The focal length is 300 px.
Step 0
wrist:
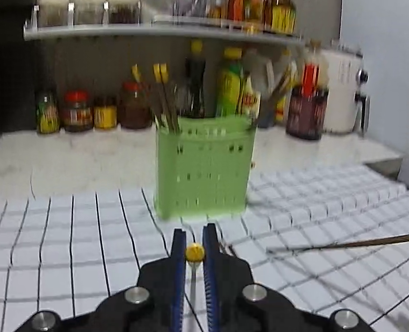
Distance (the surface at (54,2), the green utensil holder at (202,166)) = 0.558 meters
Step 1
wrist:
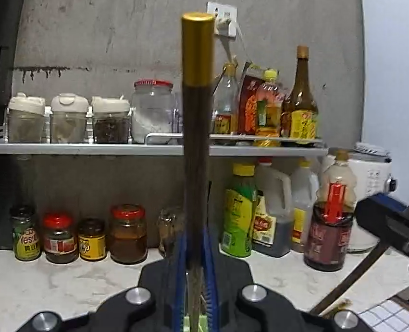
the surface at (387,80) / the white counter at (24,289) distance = 1.152 meters
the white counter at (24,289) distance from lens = 0.480 meters
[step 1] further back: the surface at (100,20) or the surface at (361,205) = The surface at (100,20)
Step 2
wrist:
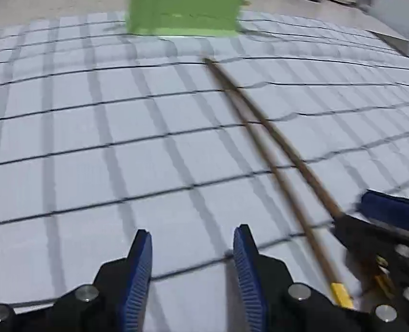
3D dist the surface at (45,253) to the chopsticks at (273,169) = 0.143 meters
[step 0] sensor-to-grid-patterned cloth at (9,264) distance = 0.282 meters
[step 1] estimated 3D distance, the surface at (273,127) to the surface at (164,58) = 0.314 meters
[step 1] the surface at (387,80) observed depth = 0.814 meters
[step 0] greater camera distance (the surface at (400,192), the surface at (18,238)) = The surface at (400,192)
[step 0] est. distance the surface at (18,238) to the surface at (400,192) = 0.711 meters
